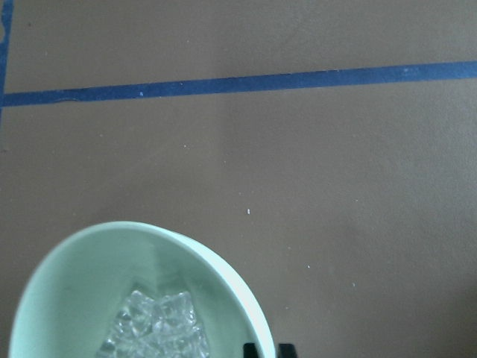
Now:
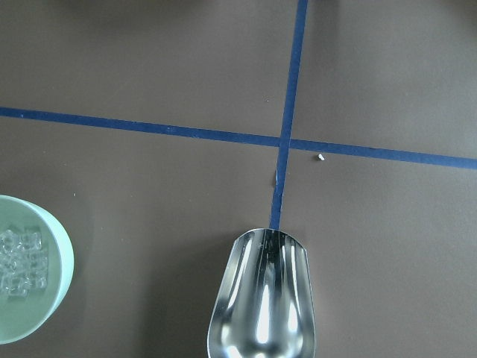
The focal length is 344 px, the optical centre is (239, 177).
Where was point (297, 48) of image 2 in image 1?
out of view
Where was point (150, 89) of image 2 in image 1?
[360, 12]
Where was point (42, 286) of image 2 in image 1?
out of view
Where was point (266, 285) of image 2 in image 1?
out of view
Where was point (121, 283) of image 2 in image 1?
out of view
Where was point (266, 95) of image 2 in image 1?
out of view
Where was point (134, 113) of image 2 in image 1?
[337, 56]
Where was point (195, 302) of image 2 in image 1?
out of view
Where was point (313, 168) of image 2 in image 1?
out of view
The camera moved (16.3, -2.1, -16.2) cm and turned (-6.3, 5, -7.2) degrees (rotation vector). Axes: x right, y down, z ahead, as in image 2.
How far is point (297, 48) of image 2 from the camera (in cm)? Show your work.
In image 1: out of view, so can't triangulate
Estimated depth ~ 35.5 cm
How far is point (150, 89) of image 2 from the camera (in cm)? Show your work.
In image 1: (360, 12)
Lens distortion: small
With the camera's turn undone = (360, 12) rotated by (6.3, -5, 7.2) degrees = (356, -16)
Disparity in x = 356 - 150 = 206 px
Pixels from centre = 356 - 239 = 117 px
Depth = (focal length * move right - pixels from centre * move ahead) / disparity = (344 * 16.3 - 117 * (-16.2)) / 206 = (5607.2 - (-1895.4)) / 206 = 7502.6 / 206 = 36.4 cm
